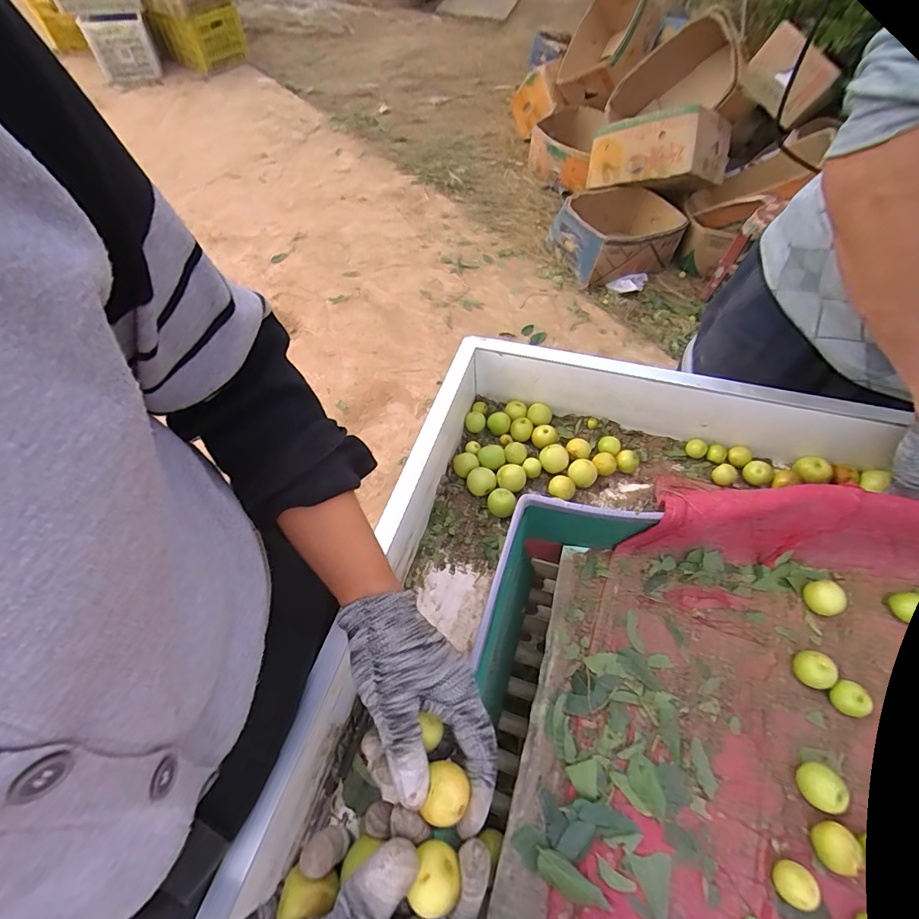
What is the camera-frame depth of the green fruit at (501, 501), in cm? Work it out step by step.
Edge pixels: (501, 488), (501, 518)
True size parallel to the image plane ≈ 3.8 cm
Size in the image = 518 - 488 = 30 px
Focal length ≈ 450 px
Distance from the camera = focal length · true size / size in the image = 450 · 3.8 / 30 = 57.0 cm
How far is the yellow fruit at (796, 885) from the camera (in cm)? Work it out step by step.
Edge pixels: (775, 862), (816, 909)
True size parallel to the image plane ≈ 4.8 cm
Size in the image = √((816 - 775)² + (909 - 862)²) = 62 px
Distance from the camera = focal length · true size / size in the image = 450 · 4.8 / 62 = 34.8 cm
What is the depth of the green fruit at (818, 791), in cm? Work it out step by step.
Edge pixels: (799, 764), (846, 811)
True size parallel to the image plane ≈ 5.5 cm
Size in the image = √((846 - 799)² + (811 - 764)²) = 66 px
Distance from the camera = focal length · true size / size in the image = 450 · 5.5 / 66 = 37.5 cm
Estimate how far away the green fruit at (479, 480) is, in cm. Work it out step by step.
Edge pixels: (481, 466), (481, 497)
True size parallel to the image plane ≈ 3.9 cm
Size in the image = 497 - 466 = 31 px
Distance from the camera = focal length · true size / size in the image = 450 · 3.9 / 31 = 56.6 cm
